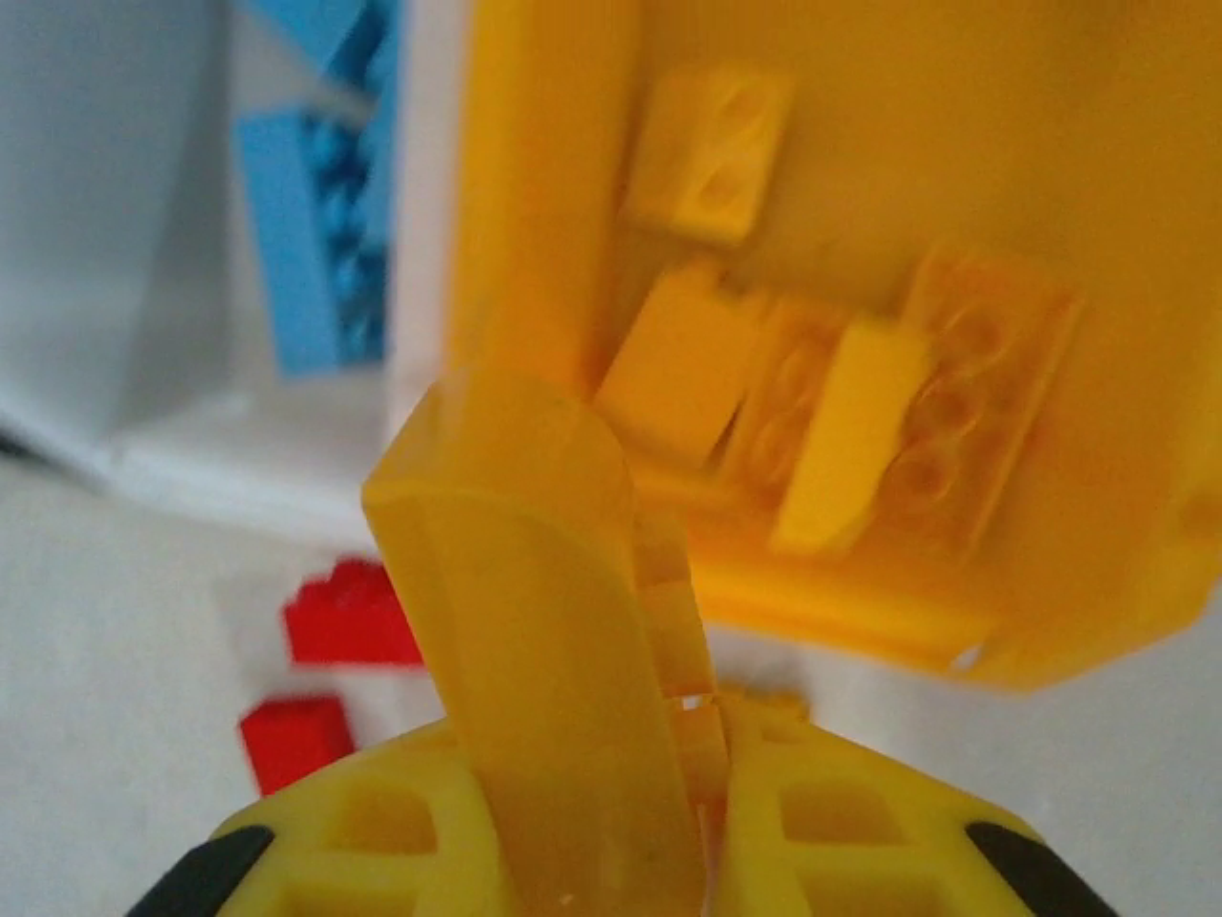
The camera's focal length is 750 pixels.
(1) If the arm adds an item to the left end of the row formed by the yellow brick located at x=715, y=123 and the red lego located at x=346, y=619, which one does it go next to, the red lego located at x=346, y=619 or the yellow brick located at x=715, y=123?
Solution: the red lego
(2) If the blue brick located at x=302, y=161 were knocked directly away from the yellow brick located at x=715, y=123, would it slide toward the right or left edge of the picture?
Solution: left
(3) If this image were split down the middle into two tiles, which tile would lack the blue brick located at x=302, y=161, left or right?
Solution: right
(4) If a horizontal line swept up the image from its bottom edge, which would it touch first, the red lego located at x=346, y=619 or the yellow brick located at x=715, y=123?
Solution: the red lego
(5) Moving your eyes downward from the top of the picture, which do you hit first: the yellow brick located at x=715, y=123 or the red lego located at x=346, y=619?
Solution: the yellow brick
